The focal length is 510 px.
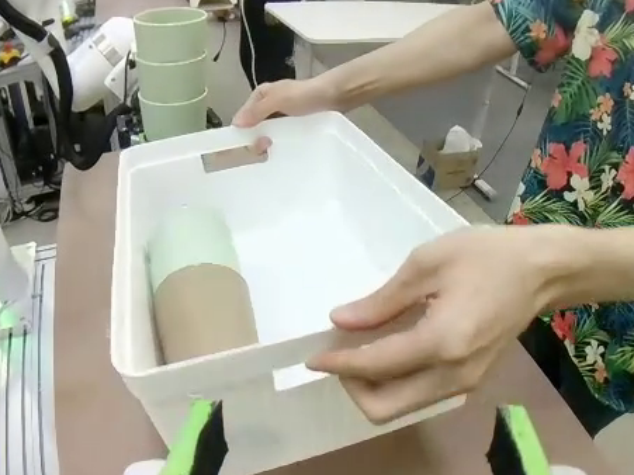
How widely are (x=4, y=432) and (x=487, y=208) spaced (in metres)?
2.276

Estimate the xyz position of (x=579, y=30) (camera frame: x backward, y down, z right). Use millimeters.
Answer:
(-534, -264, 328)

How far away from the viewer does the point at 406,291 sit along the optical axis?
269 millimetres

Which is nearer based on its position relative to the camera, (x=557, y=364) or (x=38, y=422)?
(x=38, y=422)

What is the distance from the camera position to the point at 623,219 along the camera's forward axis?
1.665 ft

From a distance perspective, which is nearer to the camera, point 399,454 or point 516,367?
point 399,454

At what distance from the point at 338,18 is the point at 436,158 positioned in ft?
2.840

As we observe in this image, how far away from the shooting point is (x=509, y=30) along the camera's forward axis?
1.949 feet

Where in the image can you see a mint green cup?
(187,243)

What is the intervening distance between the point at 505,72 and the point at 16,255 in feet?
13.997

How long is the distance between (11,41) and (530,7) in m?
2.505

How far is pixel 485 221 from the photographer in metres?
2.328

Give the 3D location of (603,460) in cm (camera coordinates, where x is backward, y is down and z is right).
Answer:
(-49.1, 26.5, 34.5)

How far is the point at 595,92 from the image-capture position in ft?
1.708

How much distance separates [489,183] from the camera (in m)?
2.627

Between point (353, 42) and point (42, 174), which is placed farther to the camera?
point (42, 174)

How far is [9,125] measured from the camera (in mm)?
2138

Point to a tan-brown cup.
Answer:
(201, 309)

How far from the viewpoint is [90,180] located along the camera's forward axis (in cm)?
90.6
